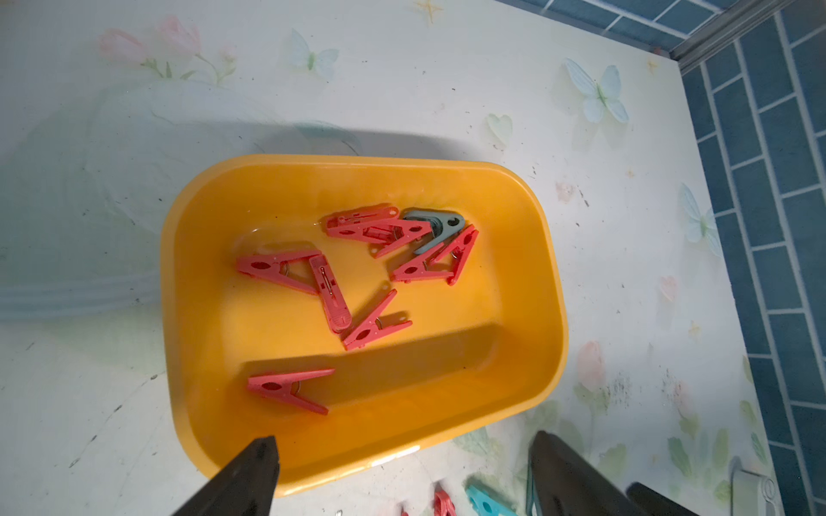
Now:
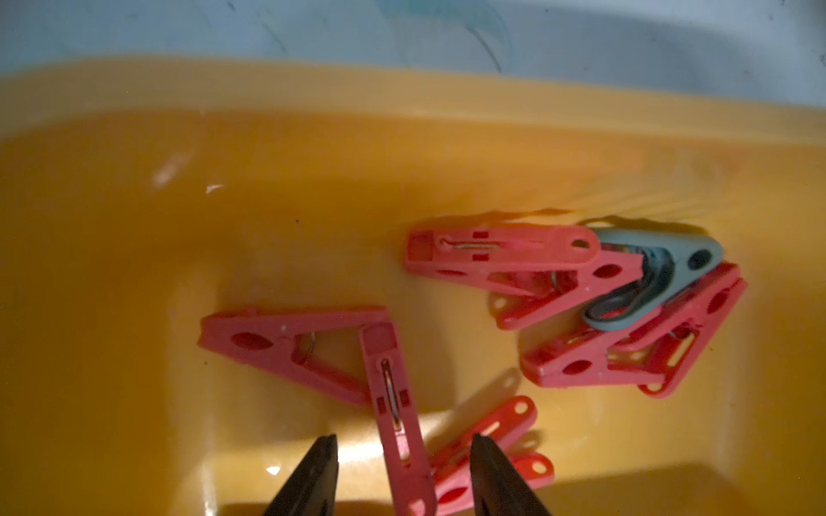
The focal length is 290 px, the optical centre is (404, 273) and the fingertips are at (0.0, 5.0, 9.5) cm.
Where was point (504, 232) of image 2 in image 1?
[365, 212]
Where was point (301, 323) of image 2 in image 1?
[282, 256]
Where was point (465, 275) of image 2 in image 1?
[353, 233]
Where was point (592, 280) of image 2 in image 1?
[409, 232]
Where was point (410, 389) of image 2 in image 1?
[335, 280]
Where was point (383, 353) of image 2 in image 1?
[321, 265]
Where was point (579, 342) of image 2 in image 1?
[409, 259]
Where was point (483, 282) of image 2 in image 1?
[362, 237]
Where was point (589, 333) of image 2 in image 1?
[416, 256]
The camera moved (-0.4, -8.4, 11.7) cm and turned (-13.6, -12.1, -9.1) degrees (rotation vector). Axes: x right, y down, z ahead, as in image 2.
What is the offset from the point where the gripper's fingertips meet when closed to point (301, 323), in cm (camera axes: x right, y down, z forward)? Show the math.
Match in image 1: (282, 256)
Lens distortion: small
Without the rotation = (282, 256) rotated by (13.6, 12.1, 9.1) degrees = (355, 174)
Parallax in y = 174 − 323 = -149 px
Pixels from centre = 174 − 273 = -99 px
Depth = (focal length × move down − pixels from centre × move ahead) ÷ parallax = (290 × (-8.4) − (-99) × 11.7) ÷ (-149) = (-2436 − (-1158.3)) ÷ (-149) = -1277.7 ÷ (-149) = 8.6 cm
Right of the camera = (x − centre x) × depth ÷ focal length = (301 − 404) × 8.6 ÷ 290 = -3.1 cm
Down from the camera = (y − centre y) × depth ÷ focal length = (323 − 273) × 8.6 ÷ 290 = 1.5 cm
Offset = (right, down, depth) − fingertips = (-3.1, 1.5, 8.6) − (0.0, 5.0, 9.5) = (-3.1, -3.5, -0.9) cm
Would closing now pinch that exact spot? no
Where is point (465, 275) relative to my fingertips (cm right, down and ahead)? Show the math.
Match in image 1: (353, 233)
Lens distortion: small
Without the rotation = (353, 233) rotated by (13.6, 12.1, 9.1) degrees = (427, 157)
Parallax in y = 157 − 275 = -118 px
Pixels from centre = 157 − 273 = -116 px
Depth = (focal length × move down − pixels from centre × move ahead) ÷ parallax = (290 × (-8.4) − (-116) × 11.7) ÷ (-118) = (-2436 − (-1357.2)) ÷ (-118) = -1078.8 ÷ (-118) = 9.1 cm
Right of the camera = (x − centre x) × depth ÷ focal length = (465 − 404) × 9.1 ÷ 290 = 1.9 cm
Down from the camera = (y − centre y) × depth ÷ focal length = (275 − 273) × 9.1 ÷ 290 = 0.1 cm
Offset = (right, down, depth) − fingertips = (1.9, 0.1, 9.1) − (0.0, 5.0, 9.5) = (1.9, -4.9, -0.4) cm
Would closing now pinch that exact spot? no
